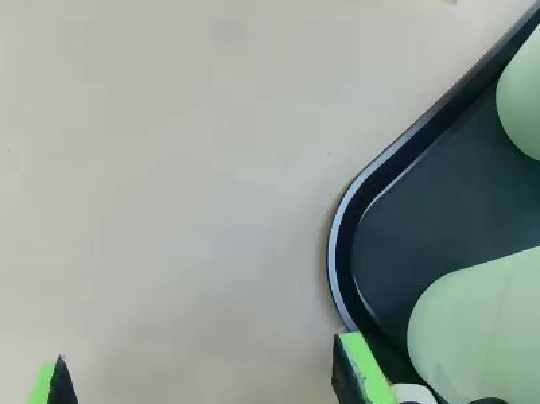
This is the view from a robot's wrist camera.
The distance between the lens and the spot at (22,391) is 228 mm.
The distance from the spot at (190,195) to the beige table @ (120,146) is 48 mm.
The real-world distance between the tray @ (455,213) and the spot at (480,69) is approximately 87 mm.
